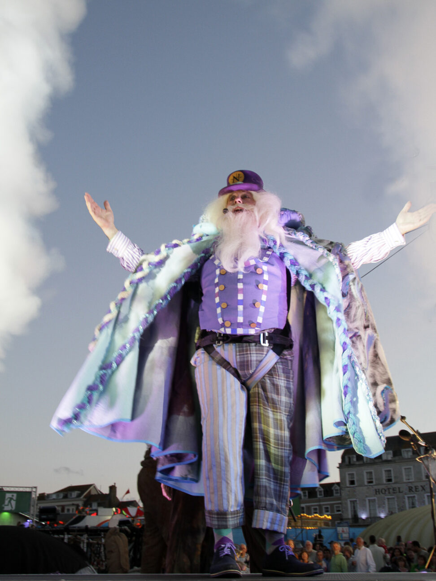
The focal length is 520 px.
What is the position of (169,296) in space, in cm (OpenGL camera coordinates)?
(-29, -4, -310)

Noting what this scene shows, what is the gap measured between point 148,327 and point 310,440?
117 centimetres

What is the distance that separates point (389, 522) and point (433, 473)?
1557cm

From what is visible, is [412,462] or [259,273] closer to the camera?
[259,273]

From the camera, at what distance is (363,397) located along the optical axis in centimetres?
280

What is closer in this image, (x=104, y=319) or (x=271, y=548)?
(x=271, y=548)

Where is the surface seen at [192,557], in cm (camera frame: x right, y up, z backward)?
(-15, -154, -301)

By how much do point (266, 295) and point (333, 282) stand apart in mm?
407

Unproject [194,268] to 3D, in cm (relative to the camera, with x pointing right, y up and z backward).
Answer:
(-15, 14, -322)

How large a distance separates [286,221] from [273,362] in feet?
3.22

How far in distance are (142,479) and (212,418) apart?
2.05 meters

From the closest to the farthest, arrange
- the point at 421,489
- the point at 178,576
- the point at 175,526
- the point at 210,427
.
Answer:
the point at 178,576
the point at 210,427
the point at 175,526
the point at 421,489

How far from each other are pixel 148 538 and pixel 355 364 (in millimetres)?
2459

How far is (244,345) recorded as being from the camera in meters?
2.77

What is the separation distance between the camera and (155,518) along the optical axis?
413 centimetres

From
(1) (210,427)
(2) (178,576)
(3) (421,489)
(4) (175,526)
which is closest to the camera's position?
(2) (178,576)

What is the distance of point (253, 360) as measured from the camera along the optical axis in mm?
2736

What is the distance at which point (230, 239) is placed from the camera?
3049 millimetres

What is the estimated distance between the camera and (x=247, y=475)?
9.55 feet

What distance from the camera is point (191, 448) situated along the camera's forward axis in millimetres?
2969

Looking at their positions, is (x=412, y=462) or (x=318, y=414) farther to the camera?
(x=412, y=462)

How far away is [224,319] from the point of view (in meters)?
2.83

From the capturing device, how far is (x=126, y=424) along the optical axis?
9.59ft
